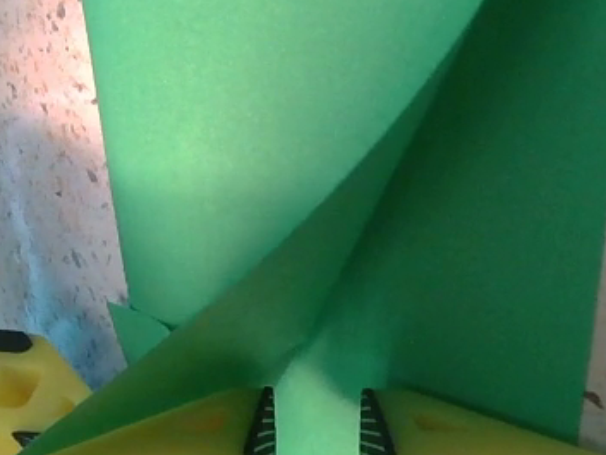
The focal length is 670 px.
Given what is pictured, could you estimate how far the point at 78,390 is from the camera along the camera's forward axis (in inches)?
5.53

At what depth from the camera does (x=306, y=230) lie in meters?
0.089

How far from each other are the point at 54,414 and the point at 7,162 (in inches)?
3.00

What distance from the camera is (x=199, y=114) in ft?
0.356

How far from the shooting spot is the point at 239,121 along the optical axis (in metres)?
0.102

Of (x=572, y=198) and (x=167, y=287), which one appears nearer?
(x=572, y=198)

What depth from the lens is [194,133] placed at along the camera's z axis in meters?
0.111

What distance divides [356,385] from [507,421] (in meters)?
0.025

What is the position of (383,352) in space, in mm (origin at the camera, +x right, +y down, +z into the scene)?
(11, 17, 94)

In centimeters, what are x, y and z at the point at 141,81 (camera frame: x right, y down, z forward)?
(-2.9, -2.6, 11.8)

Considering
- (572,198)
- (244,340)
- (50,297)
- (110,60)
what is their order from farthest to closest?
1. (50,297)
2. (110,60)
3. (244,340)
4. (572,198)

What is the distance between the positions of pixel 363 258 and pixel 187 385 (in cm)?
2.9

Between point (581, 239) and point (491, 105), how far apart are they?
16 mm

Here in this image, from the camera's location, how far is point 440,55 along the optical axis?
0.073m

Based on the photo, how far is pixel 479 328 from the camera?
0.264 ft

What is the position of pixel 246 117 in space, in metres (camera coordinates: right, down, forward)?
(-0.008, -0.017, 0.100)

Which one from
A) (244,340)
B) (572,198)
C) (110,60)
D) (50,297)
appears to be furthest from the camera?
(50,297)

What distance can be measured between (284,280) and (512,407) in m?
0.033

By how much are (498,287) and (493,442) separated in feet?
0.054

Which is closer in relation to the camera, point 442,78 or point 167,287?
point 442,78

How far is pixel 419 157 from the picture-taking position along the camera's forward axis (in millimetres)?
79

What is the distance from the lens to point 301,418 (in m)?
0.113

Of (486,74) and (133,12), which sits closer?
(486,74)
